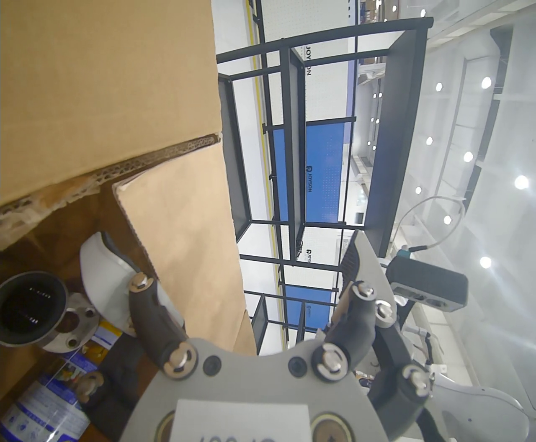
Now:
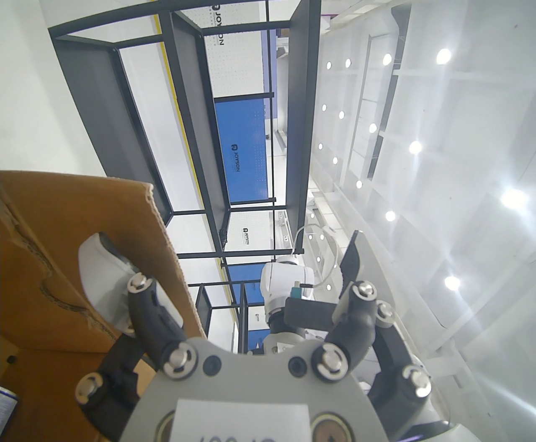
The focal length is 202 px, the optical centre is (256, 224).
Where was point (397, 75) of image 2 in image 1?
[498, 100]
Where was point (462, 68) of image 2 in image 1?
out of view
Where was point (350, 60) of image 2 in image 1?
[441, 84]
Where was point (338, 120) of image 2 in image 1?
[425, 146]
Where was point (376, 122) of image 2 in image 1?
[473, 151]
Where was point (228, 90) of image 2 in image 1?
[309, 116]
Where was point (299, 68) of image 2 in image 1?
[399, 92]
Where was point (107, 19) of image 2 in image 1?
[238, 57]
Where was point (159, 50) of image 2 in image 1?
[253, 83]
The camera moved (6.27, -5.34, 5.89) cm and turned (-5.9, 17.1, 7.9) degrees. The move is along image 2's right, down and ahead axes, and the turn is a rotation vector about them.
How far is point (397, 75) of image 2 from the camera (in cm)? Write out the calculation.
Same point in image 1: (498, 100)
Lens distortion: too large to triangulate
Depth by eye ≈ 403.1 cm
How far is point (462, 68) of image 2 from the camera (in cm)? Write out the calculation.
Same point in image 1: out of view, so can't triangulate
Depth by eye ≈ 317.1 cm
